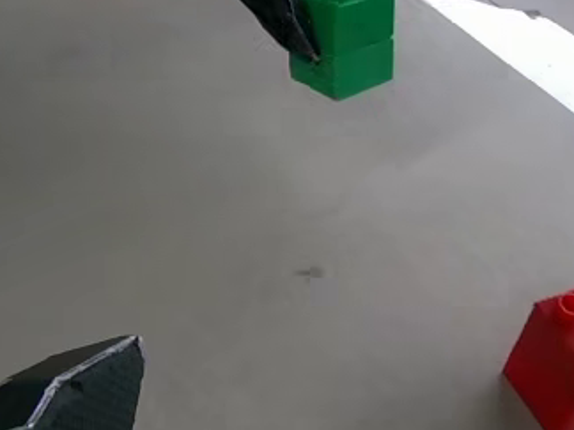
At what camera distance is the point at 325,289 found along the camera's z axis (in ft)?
0.800

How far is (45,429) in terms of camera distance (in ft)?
0.231

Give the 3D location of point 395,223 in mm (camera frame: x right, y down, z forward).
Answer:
(42, 4, 269)

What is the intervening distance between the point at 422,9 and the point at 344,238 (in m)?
0.194

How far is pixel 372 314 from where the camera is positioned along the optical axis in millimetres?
236

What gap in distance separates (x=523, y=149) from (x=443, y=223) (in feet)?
0.215

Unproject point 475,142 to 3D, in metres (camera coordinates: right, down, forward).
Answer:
(0.084, -0.032, 0.309)

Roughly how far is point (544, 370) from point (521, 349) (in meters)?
0.010

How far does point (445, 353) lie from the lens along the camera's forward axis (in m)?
0.224

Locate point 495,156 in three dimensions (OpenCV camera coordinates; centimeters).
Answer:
(9.0, -2.5, 30.1)

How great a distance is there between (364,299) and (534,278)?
6.4 cm

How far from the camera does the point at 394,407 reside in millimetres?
208

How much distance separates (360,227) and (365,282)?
2.8 centimetres

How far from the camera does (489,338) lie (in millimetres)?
228

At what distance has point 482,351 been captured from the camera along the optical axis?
0.736 ft

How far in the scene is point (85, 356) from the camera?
0.088 m

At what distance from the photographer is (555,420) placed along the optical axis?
0.648 feet

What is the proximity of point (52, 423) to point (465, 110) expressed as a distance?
286 mm
